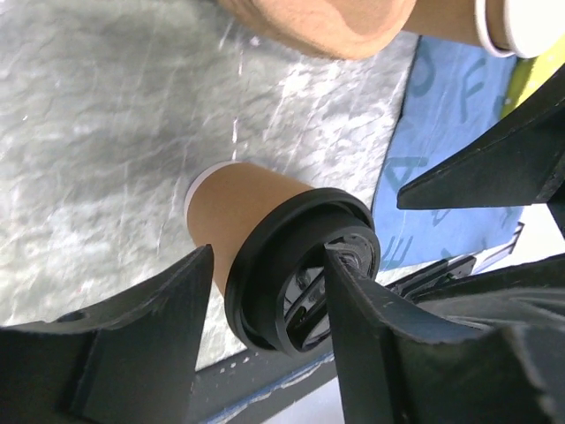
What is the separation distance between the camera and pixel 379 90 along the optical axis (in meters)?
0.276

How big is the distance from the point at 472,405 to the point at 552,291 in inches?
4.00

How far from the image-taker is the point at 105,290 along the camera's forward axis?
0.693ft

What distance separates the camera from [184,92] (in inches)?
7.41

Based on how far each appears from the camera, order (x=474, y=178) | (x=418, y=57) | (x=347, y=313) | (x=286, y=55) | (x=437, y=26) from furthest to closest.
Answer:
(x=418, y=57) → (x=286, y=55) → (x=437, y=26) → (x=474, y=178) → (x=347, y=313)

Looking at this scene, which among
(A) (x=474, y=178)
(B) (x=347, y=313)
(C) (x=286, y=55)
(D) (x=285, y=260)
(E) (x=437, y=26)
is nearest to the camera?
(B) (x=347, y=313)

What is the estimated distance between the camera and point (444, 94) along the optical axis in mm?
318

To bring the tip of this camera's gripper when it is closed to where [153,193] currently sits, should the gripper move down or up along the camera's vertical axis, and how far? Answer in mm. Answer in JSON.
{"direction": "up", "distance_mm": 30}

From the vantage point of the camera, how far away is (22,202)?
165 millimetres

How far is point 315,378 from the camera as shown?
0.417 metres

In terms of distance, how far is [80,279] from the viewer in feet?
0.653

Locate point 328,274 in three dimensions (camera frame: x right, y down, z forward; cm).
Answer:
(1.9, 2.3, 13.5)

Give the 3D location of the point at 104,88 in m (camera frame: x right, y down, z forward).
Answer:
(-0.085, -0.060, 0.165)

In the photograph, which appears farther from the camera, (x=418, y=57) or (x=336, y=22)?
(x=418, y=57)

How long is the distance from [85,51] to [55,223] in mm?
86

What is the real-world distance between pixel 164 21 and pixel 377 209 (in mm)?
247

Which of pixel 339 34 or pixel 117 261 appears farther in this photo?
pixel 117 261

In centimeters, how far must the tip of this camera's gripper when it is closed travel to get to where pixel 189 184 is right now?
9.0

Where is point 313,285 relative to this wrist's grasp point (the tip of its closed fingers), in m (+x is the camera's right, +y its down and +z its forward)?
(0.020, 0.014, 0.002)

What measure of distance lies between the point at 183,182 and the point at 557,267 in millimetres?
184

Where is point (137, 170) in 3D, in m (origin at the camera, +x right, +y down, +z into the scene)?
(-0.080, -0.024, 0.191)

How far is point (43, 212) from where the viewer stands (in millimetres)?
173

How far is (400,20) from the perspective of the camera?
0.165 m

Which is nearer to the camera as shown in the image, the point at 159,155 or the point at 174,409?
the point at 174,409

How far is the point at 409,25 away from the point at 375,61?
5.0 cm

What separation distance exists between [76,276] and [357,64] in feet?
0.763

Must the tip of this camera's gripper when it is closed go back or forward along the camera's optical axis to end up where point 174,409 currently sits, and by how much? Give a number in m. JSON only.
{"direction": "back", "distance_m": 0.048}
